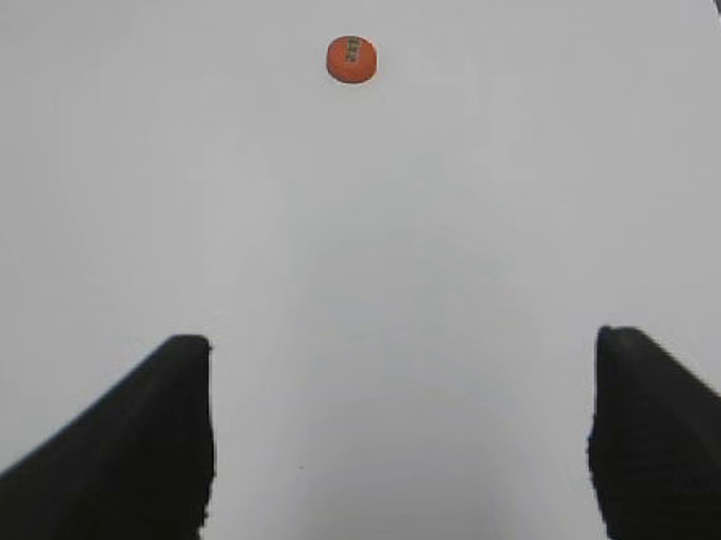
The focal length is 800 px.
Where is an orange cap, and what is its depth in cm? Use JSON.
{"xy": [353, 54], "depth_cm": 45.2}
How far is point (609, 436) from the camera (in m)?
0.11
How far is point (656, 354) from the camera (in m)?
0.11
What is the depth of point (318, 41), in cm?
47.2
